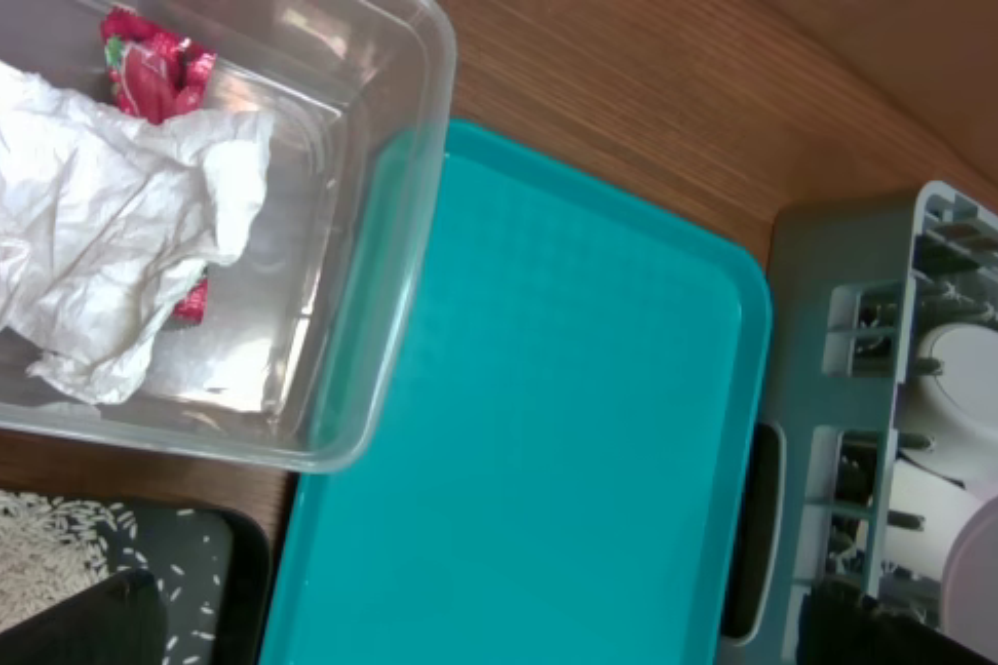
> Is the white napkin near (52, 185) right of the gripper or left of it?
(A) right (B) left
(B)
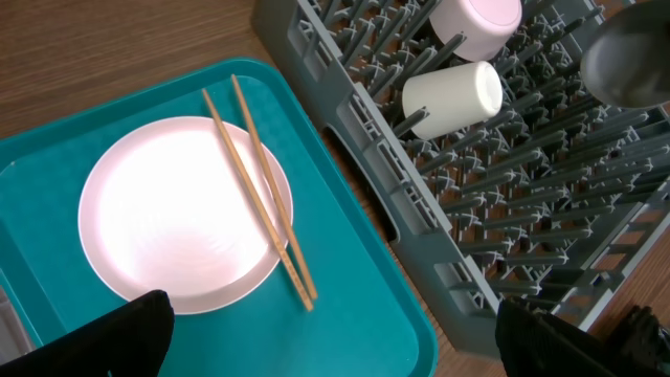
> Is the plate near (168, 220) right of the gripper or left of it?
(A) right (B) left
(B)
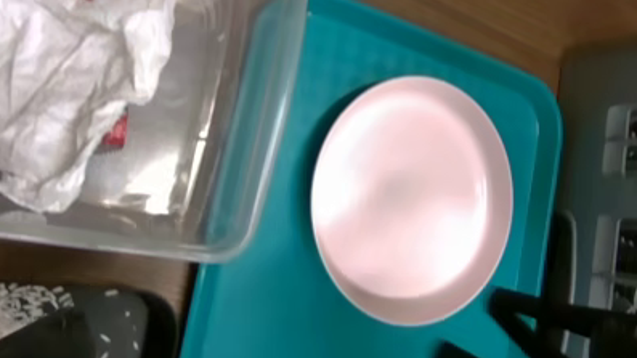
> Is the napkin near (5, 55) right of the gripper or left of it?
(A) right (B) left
(B)
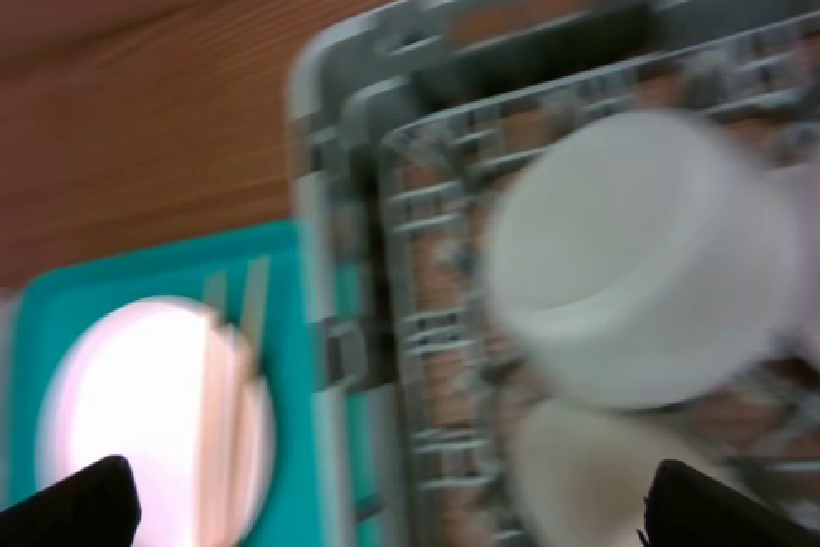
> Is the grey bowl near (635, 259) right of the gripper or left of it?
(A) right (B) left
(A)
